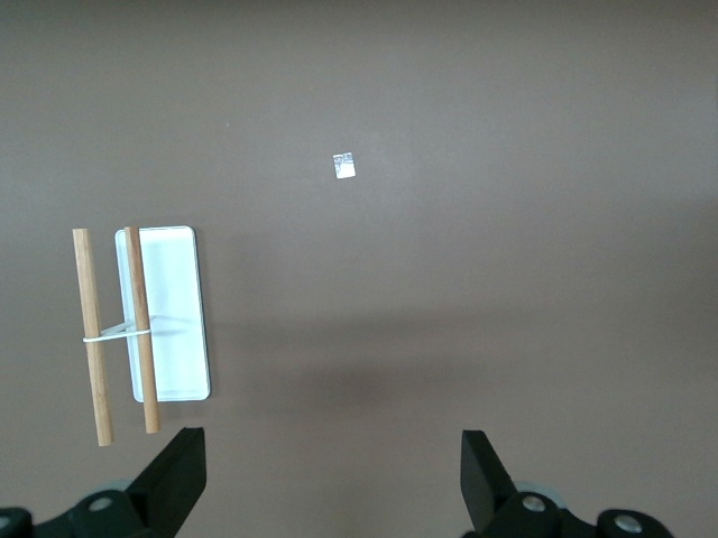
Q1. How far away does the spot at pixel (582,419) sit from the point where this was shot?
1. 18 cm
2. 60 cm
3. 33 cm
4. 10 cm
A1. 2.

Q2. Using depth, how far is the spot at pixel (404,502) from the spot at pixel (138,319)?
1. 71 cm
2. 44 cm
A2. 2.

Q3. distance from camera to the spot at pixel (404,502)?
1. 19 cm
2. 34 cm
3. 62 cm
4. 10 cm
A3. 3.

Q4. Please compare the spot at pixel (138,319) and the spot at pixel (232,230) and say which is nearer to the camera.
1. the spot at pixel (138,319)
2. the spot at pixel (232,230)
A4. 1.

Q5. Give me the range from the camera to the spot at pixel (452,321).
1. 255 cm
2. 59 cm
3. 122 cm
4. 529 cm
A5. 2.

